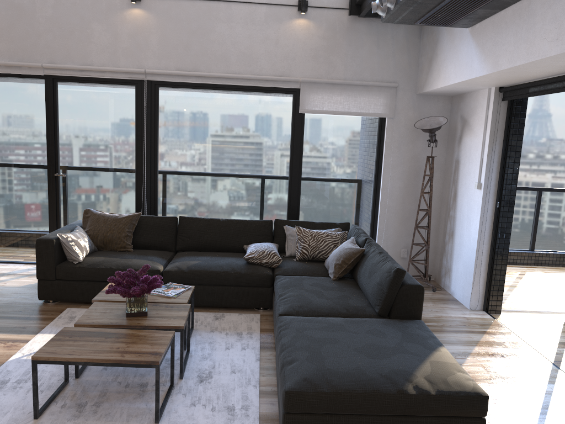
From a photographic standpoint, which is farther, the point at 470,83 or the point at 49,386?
the point at 470,83

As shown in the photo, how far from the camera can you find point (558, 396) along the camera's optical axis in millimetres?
3071

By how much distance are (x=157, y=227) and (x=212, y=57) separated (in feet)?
6.12

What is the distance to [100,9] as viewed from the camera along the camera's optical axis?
499cm

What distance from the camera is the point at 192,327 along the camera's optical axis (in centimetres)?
382

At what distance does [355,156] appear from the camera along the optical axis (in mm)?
5426

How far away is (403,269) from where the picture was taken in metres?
3.30

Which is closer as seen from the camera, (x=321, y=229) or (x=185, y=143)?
(x=321, y=229)

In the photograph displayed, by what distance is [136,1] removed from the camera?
16.1 feet

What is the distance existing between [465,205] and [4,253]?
16.3 feet

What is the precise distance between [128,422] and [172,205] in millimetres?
3149

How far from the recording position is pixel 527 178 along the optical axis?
127 feet

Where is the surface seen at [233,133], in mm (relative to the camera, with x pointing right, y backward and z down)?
(-532, -5333, -939)

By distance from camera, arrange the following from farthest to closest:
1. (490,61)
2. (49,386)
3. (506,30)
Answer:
(490,61), (506,30), (49,386)

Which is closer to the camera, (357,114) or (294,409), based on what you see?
(294,409)

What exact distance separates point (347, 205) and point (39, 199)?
11.2 feet

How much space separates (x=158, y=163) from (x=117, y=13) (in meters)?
1.57

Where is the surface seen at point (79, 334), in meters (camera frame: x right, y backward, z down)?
(-1.16, -2.78, 0.66)

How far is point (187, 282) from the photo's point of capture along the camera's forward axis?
424cm

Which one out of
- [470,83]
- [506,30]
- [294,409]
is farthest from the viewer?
[470,83]

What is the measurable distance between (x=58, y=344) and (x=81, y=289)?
165 cm

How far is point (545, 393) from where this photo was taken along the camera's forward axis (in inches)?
122

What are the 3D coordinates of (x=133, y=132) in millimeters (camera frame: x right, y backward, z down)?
(-1607, -5286, -943)
